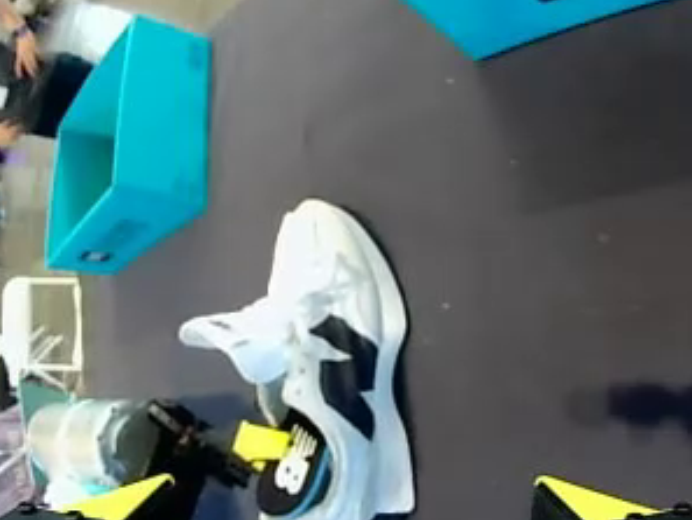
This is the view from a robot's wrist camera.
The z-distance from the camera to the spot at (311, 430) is 35.4 centimetres.
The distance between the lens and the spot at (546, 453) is 30.5 centimetres.
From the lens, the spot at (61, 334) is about 310.2 centimetres away.
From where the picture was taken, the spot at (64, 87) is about 155.3 centimetres away.
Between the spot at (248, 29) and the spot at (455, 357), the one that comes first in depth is the spot at (455, 357).
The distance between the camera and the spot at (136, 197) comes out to 58.5 centimetres.
